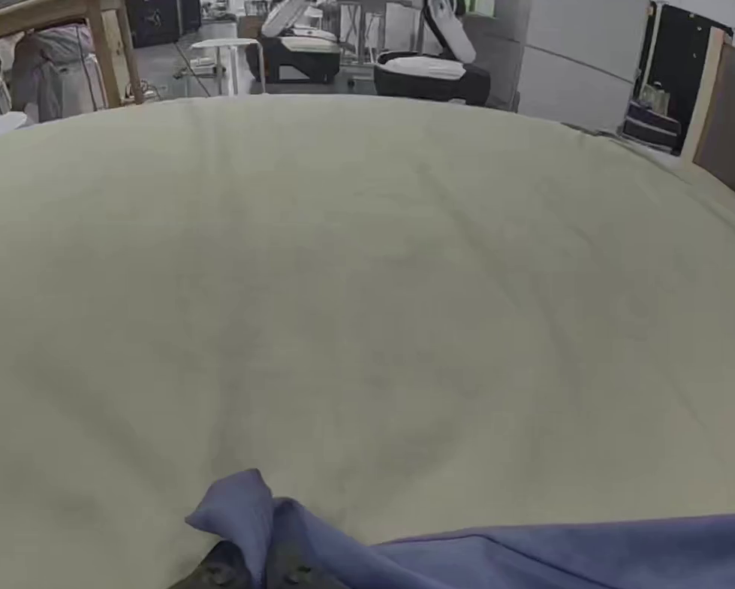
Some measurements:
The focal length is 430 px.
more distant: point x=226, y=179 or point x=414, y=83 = point x=414, y=83
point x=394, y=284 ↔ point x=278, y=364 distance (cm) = 8.8
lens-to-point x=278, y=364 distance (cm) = 17.9
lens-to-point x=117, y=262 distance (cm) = 22.3
